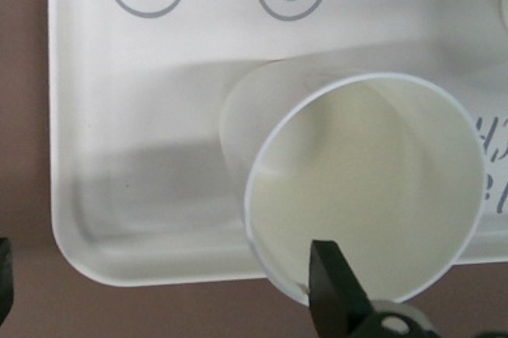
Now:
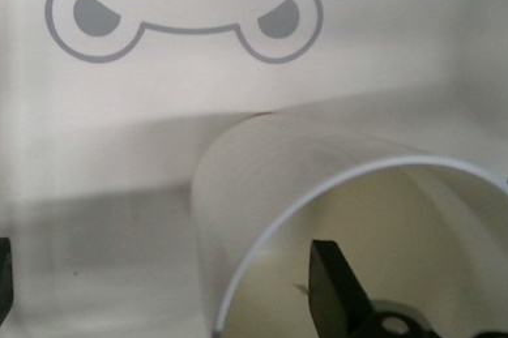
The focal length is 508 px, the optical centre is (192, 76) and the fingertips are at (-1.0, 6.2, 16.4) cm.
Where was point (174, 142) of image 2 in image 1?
[207, 82]
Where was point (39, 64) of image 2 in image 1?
[102, 18]
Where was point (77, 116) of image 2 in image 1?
[131, 60]
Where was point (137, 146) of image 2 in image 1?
[179, 85]
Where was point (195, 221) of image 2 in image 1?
[224, 143]
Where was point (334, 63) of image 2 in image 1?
[336, 21]
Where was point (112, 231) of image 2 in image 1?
[158, 152]
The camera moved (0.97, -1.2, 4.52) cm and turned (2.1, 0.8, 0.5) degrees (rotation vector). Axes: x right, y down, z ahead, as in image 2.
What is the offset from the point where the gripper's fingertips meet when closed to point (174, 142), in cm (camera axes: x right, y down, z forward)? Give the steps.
Match in image 1: (207, 82)
Lens distortion: small
Without the rotation = (207, 82) rotated by (-2.1, -0.8, -0.5) degrees = (200, 101)
Disparity in y = 101 − 142 = -41 px
Pixels from centre = 101 − 76 = 25 px
Depth = (focal length × move down − pixels from centre × move ahead) ÷ disparity = (508 × (-1.2) − 25 × 4.52) ÷ (-41) = (-609.6 − 113) ÷ (-41) = -722.6 ÷ (-41) = 17.6 cm
Right of the camera = (x − centre x) × depth ÷ focal length = (174 − 192) × 17.6 ÷ 508 = -0.6 cm
Down from the camera = (y − centre y) × depth ÷ focal length = (142 − 76) × 17.6 ÷ 508 = 2.3 cm
From the fingertips = (right, down, depth) − fingertips = (-0.6, 2.3, 17.6) − (-1.0, 6.2, 16.4) = (0.4, -3.9, 1.2) cm
Between the fingers? no
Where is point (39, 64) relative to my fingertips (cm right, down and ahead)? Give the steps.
Match in image 1: (102, 18)
Lens distortion: small
Without the rotation = (102, 18) rotated by (-2.1, -0.8, -0.5) degrees = (95, 37)
Disparity in x = 95 − 39 = 56 px
Pixels from centre = 95 − 192 = -97 px
Depth = (focal length × move right − pixels from centre × move ahead) ÷ disparity = (508 × 0.97 − (-97) × 4.52) ÷ 56 = (492.76 − (-438.44)) ÷ 56 = 931.2 ÷ 56 = 16.6 cm
Right of the camera = (x − centre x) × depth ÷ focal length = (39 − 192) × 16.6 ÷ 508 = -5.0 cm
Down from the camera = (y − centre y) × depth ÷ focal length = (64 − 76) × 16.6 ÷ 508 = -0.4 cm
From the fingertips = (right, down, depth) − fingertips = (-5.0, -0.4, 16.6) − (-1.0, 6.2, 16.4) = (-4.0, -6.6, 0.2) cm
Between the fingers? no
